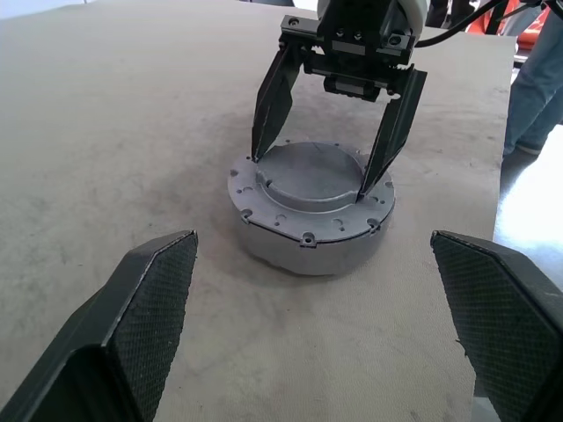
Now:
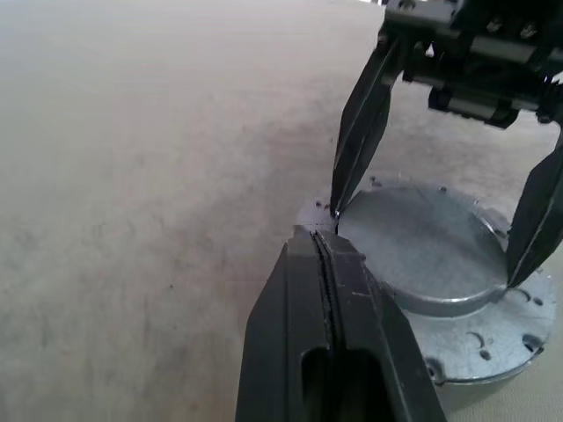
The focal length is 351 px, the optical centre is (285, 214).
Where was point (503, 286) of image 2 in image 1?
[356, 191]
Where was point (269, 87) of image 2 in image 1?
[225, 87]
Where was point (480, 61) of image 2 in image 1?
[345, 56]
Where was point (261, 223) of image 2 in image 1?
[215, 183]
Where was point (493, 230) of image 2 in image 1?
[358, 162]
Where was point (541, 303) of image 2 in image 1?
[383, 202]
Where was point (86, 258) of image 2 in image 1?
[87, 212]
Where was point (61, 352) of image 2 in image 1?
[76, 265]
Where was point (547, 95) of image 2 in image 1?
[391, 76]
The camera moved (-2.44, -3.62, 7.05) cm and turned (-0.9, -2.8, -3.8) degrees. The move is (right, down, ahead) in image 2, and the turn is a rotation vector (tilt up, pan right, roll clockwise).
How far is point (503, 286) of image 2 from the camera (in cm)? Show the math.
Same point in image 1: (356, 191)
Lens distortion: small
With the camera's turn undone = (356, 191) rotated by (0.9, 2.8, 3.8) degrees = (376, 191)
Parallax in x = 376 − 503 = -127 px
Pixels from centre = 376 − 285 = 91 px
Depth = (focal length × move right − pixels from centre × move ahead) / parallax = (351 × (-2.44) − 91 × 7.05) / (-127) = (-856.44 − 641.55) / (-127) = -1497.99 / (-127) = 11.8 cm
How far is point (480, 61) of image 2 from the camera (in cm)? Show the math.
Same point in image 1: (345, 56)
Lens distortion: small
With the camera's turn undone = (345, 56) rotated by (0.9, 2.8, 3.8) degrees = (374, 53)
Parallax in x = 374 − 480 = -106 px
Pixels from centre = 374 − 285 = 89 px
Depth = (focal length × move right − pixels from centre × move ahead) / parallax = (351 × (-2.44) − 89 × 7.05) / (-106) = (-856.44 − 627.45) / (-106) = -1483.89 / (-106) = 14.0 cm
